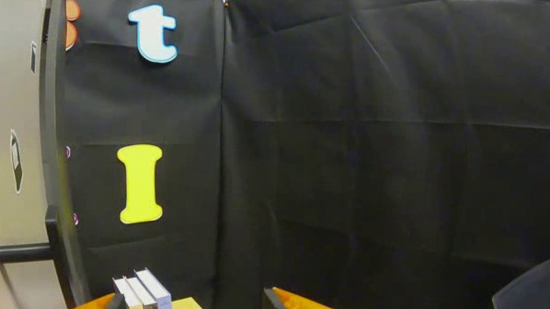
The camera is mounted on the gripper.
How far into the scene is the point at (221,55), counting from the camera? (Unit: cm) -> Approx. 103.1 centimetres.
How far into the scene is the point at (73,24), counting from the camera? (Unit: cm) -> Approx. 69.0 centimetres.
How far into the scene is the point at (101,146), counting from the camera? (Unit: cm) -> Approx. 78.6 centimetres.
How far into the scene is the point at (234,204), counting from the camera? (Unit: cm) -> Approx. 103.6 centimetres.
